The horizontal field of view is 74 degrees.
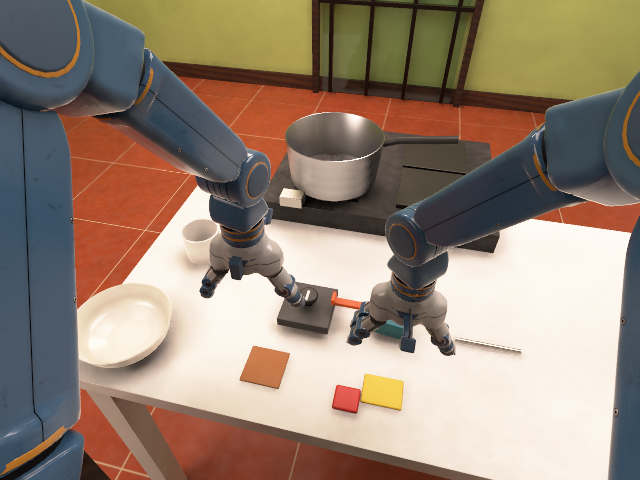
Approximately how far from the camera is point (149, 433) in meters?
1.089

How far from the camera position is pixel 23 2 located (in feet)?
0.712

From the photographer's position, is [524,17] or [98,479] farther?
[524,17]

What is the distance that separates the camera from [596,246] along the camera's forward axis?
3.632 ft

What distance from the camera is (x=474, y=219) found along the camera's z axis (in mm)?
401

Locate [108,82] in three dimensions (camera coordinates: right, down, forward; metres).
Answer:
(-0.144, -0.107, 0.291)

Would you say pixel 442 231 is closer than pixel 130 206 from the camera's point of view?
Yes

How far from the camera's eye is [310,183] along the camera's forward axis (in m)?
1.096

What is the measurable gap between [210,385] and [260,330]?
151 mm

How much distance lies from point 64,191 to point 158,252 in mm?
879

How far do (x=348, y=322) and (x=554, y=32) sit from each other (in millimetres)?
3036

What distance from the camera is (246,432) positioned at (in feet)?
4.943

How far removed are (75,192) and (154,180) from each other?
1.485 ft

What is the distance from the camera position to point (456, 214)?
1.371 feet

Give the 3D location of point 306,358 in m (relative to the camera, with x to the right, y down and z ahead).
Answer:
(-0.027, 0.239, 0.862)

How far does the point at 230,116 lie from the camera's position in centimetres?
327.3

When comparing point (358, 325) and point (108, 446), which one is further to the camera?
point (108, 446)

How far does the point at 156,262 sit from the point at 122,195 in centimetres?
168.5

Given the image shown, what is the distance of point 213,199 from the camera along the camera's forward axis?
1.793 feet

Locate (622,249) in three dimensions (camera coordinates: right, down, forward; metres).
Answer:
(0.777, 0.024, 1.099)

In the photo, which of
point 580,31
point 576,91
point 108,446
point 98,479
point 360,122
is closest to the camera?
point 98,479

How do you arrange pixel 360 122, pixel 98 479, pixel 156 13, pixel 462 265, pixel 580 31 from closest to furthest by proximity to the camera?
1. pixel 98 479
2. pixel 462 265
3. pixel 360 122
4. pixel 580 31
5. pixel 156 13

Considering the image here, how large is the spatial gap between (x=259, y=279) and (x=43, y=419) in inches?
31.21
